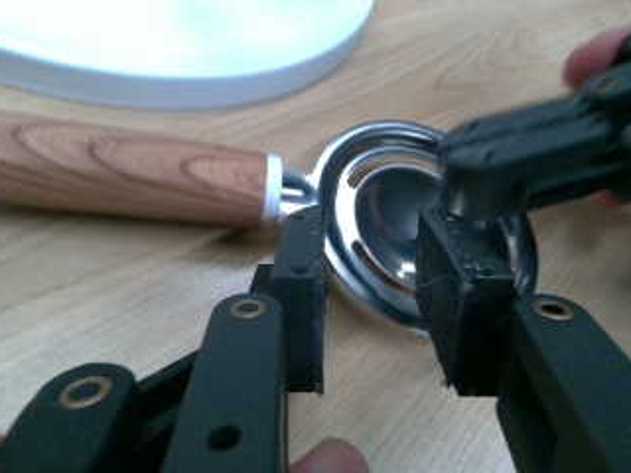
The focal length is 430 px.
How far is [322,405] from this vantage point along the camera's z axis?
10.2cm

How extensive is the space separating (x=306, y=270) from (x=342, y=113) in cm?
10.0

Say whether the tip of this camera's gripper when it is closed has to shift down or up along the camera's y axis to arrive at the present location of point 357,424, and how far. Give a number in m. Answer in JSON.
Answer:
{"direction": "down", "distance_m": 0.043}

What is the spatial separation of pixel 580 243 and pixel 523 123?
74 mm

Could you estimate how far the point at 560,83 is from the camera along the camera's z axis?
0.733ft

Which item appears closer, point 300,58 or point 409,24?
point 300,58

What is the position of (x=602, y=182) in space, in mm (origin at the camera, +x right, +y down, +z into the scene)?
(74, -14, 107)

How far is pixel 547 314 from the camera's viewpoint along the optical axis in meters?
0.07

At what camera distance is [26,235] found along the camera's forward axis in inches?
4.00

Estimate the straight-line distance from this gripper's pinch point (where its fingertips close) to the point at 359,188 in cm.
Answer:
1.9

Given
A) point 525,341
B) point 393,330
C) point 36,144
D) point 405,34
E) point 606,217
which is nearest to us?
point 525,341

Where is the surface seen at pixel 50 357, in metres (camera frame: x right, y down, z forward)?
(-0.055, 0.025, 0.090)

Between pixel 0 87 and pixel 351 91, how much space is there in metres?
0.11

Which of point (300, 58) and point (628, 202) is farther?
point (300, 58)

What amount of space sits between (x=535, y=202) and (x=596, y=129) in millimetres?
23

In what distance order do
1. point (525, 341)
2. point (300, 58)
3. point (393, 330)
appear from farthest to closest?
1. point (300, 58)
2. point (393, 330)
3. point (525, 341)

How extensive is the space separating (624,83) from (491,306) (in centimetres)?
8.4

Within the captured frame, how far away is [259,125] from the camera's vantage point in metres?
0.14

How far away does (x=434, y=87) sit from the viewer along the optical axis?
0.18 meters

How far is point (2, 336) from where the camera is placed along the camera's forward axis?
0.295 ft

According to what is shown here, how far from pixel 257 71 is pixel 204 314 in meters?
0.08

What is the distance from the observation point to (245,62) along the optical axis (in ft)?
0.46

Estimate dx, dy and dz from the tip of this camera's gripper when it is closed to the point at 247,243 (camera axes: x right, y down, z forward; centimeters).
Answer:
(-3.2, 0.0, 0.7)

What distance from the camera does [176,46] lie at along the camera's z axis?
13.4cm

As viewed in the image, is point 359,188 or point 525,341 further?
point 359,188

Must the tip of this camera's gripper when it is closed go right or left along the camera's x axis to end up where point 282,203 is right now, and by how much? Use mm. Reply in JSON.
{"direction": "left", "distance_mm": 21}

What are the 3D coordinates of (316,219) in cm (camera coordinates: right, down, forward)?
(0.0, -0.4, 9.0)
